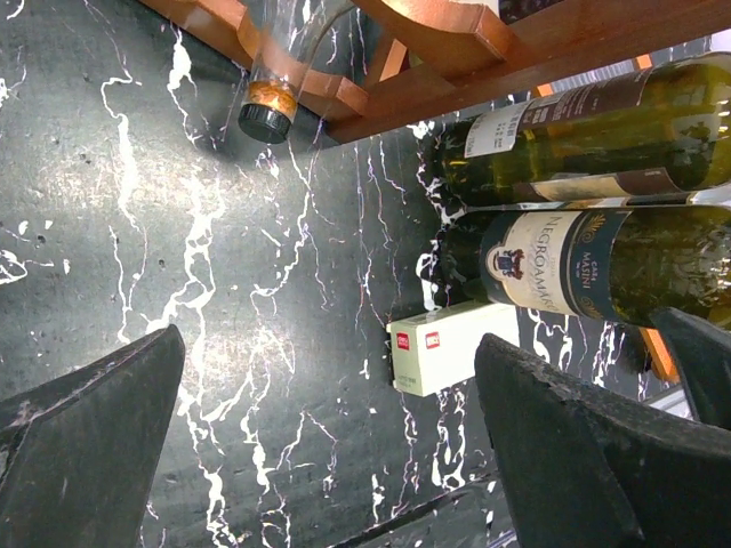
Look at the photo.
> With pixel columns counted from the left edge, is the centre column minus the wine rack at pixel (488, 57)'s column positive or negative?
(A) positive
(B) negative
B
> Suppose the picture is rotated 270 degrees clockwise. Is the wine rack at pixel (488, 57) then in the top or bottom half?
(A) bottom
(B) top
B
